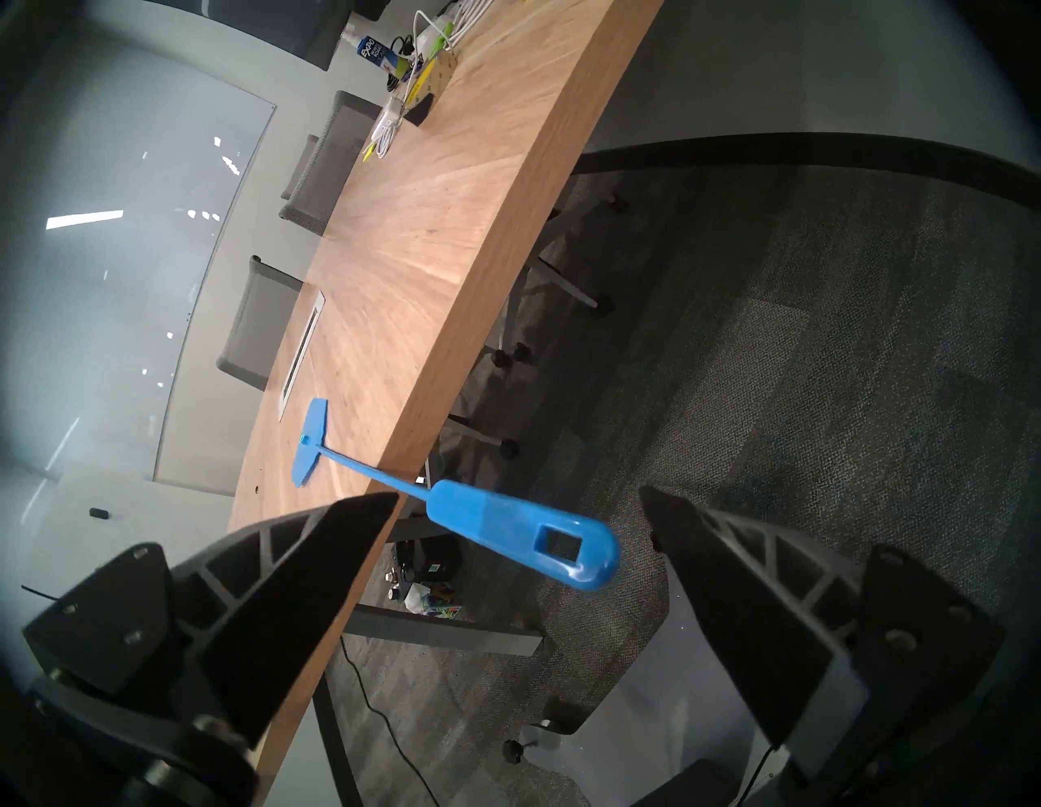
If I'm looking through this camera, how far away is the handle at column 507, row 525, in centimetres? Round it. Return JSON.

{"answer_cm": 15}

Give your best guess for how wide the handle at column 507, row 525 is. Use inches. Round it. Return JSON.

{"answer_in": 1}

